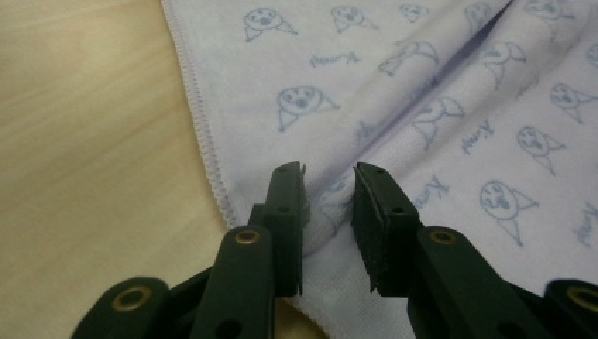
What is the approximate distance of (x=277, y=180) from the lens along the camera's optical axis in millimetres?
90

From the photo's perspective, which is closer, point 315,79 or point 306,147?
point 306,147

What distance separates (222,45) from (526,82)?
0.17m

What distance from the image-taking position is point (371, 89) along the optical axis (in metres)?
0.14

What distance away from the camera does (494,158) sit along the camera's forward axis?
148 mm

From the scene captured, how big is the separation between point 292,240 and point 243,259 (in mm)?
15

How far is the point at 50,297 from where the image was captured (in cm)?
8.8

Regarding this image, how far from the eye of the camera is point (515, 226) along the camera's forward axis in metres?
0.12

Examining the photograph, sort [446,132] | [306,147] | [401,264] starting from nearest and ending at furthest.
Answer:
[401,264]
[306,147]
[446,132]

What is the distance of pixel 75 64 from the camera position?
13.2 cm

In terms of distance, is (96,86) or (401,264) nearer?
(401,264)

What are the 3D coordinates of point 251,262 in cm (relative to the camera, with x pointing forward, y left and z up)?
(6.1, 0.9, -1.8)

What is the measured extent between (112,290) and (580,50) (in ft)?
0.96

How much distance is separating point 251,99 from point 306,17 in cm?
7.6

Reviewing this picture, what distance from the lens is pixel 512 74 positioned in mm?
170

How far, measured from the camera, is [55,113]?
0.12m

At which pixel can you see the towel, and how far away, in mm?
(437, 92), 159 mm

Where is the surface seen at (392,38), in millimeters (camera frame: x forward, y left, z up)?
(177, -54, 76)
